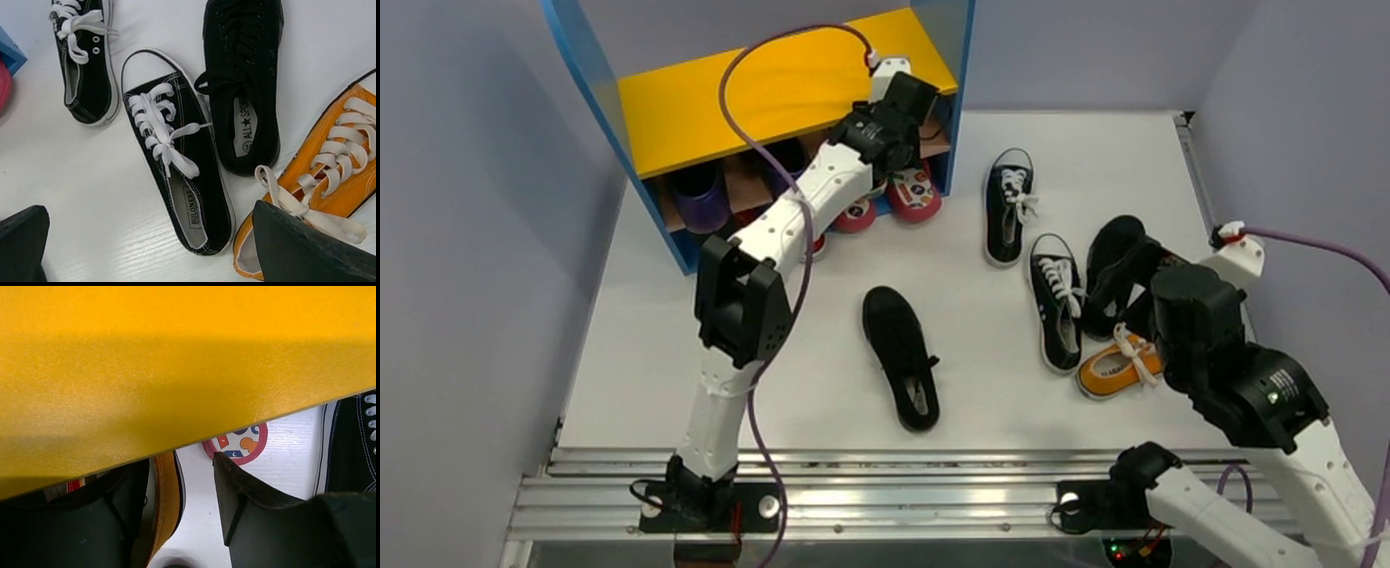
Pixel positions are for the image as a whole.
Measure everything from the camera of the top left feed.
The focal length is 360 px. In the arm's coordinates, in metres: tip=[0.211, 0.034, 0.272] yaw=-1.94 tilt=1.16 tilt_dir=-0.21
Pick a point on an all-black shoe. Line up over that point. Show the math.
All-black shoe: pixel (241, 64)
Spot straight below the gripper: (235, 238)
Error right in the picture ≈ 0.024 m
Error up in the picture ≈ 0.157 m
Picture right, in the arm's axes = (cos(yaw), sin(yaw)) = (cos(-1.94), sin(-1.94)) = (-0.361, -0.933)
Picture up, in the arm's axes = (-sin(yaw), cos(yaw)) = (0.933, -0.361)
Move = error right × picture right + error up × picture up = 0.024 × (-0.361, -0.933) + 0.157 × (0.933, -0.361) = (0.138, -0.079) m
New position = tip + move = (0.211, 0.034) + (0.138, -0.079) = (0.349, -0.045) m
Length of the move = √(0.138² + (-0.079)²) = 0.159 m
Lined up to begin with (within 0.02 m)? 0.159 ≥ 0.02, so no
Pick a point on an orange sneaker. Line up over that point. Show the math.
Orange sneaker: pixel (341, 163)
Spot straight below the gripper: (235, 238)
Error right in the picture ≈ 0.098 m
Error up in the picture ≈ 0.057 m
Picture right, in the arm's axes = (cos(yaw), sin(yaw)) = (cos(-1.94), sin(-1.94)) = (-0.361, -0.933)
Picture up, in the arm's axes = (-sin(yaw), cos(yaw)) = (0.933, -0.361)
Move = error right × picture right + error up × picture up = 0.098 × (-0.361, -0.933) + 0.057 × (0.933, -0.361) = (0.018, -0.112) m
New position = tip + move = (0.211, 0.034) + (0.018, -0.112) = (0.229, -0.078) m
Length of the move = √(0.018² + (-0.112)²) = 0.113 m
Lined up to begin with (within 0.02 m)? 0.113 ≥ 0.02, so no
